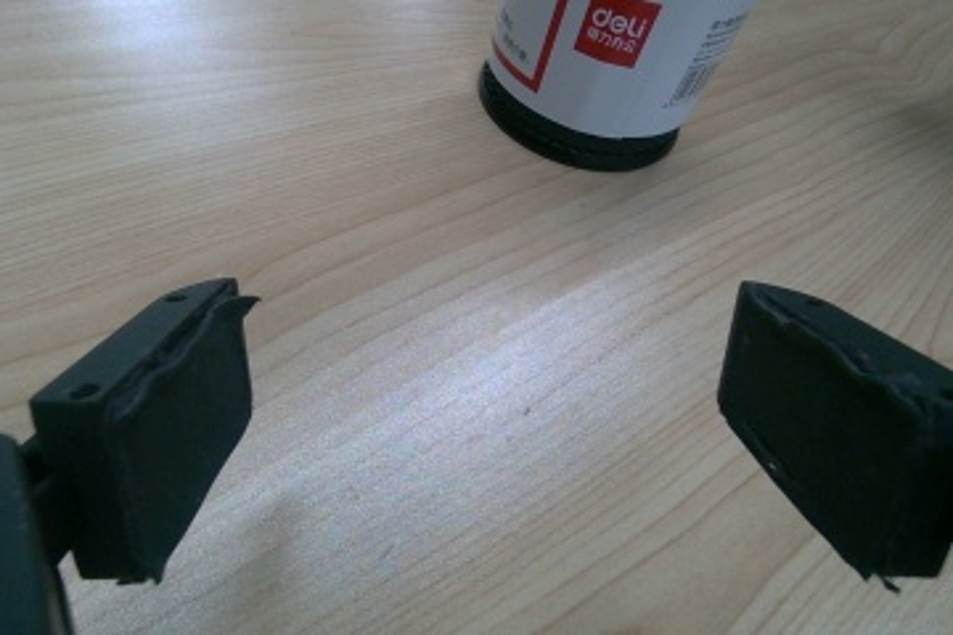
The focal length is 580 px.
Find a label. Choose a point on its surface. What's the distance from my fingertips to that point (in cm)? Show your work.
Where the fingertips would meet: pixel (502, 350), depth ≈ 11.2 cm
Label: pixel (607, 62), depth ≈ 17.8 cm
Ahead = object depth - fingertip depth = 17.8 - 11.2 = 6.6 cm
Right of the fingertips ≈ 3.9 cm
Down from the fingertips ≈ -8.6 cm
Straight-line distance = √(ahead² + right² + down²) = √(6.6² + 3.9² + (-8.6)²) = 11.5 cm
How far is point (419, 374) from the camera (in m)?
0.153
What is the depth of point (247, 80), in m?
0.210
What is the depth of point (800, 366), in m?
0.081
